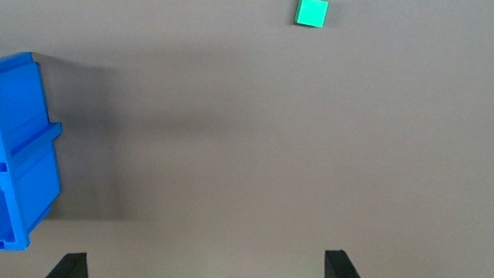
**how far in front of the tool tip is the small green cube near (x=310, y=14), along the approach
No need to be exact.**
40 centimetres ahead.

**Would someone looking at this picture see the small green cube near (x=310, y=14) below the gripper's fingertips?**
No.

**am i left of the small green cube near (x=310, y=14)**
Yes

